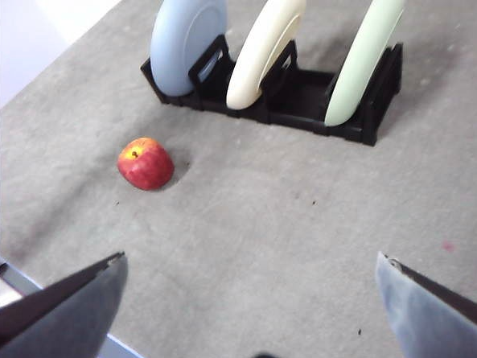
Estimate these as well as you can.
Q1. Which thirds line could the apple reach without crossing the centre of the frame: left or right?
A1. left

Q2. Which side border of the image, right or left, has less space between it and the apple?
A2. left

